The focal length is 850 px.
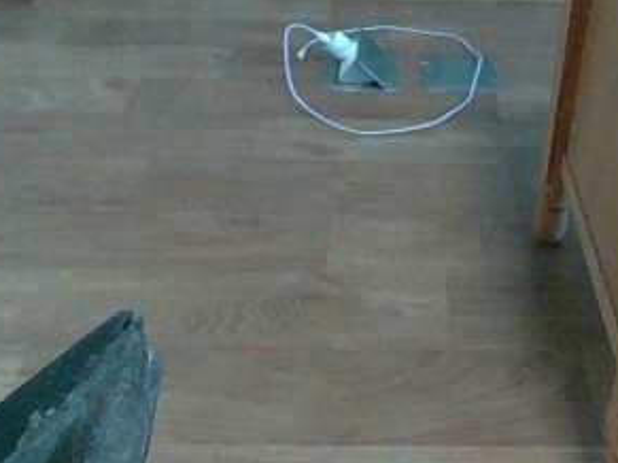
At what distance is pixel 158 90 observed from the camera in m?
1.30

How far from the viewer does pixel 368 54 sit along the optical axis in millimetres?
1390

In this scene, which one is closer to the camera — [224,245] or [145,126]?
[224,245]

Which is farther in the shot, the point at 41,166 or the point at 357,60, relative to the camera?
the point at 357,60

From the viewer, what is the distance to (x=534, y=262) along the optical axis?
0.95 meters

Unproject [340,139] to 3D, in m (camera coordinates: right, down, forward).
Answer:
(0.046, -0.129, 1.178)

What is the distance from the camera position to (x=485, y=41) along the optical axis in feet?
4.71

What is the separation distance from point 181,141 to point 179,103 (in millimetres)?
108

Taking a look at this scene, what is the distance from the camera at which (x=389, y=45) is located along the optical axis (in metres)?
1.43

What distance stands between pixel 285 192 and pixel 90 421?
39.25 inches

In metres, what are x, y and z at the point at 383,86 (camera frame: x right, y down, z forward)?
(0.116, -0.225, 1.298)

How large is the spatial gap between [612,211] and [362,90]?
677mm

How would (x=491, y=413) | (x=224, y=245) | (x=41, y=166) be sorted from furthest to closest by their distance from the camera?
(x=41, y=166) > (x=224, y=245) > (x=491, y=413)

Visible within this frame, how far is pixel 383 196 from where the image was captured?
1.07 meters

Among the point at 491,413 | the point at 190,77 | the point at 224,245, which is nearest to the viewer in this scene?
the point at 491,413

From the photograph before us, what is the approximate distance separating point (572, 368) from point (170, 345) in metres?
0.40

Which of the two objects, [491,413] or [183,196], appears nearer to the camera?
[491,413]

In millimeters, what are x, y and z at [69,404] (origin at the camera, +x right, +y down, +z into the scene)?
(-22, 16, 84)

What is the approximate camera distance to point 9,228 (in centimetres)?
103.8

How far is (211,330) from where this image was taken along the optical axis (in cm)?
88.9

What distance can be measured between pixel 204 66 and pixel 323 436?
2.503 ft

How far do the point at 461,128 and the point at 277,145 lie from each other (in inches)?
10.44

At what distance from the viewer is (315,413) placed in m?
0.80
